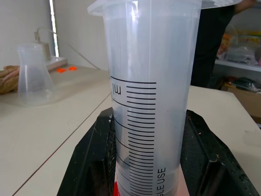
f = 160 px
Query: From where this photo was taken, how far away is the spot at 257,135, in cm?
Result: about 35.5 cm
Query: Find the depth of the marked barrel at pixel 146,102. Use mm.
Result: about 65 mm
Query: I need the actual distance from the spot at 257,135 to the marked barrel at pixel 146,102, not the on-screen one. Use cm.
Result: about 41.1 cm
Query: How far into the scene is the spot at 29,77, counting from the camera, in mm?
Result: about 357 mm
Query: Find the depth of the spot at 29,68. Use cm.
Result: about 35.3 cm
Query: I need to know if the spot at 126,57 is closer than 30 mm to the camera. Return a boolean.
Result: false
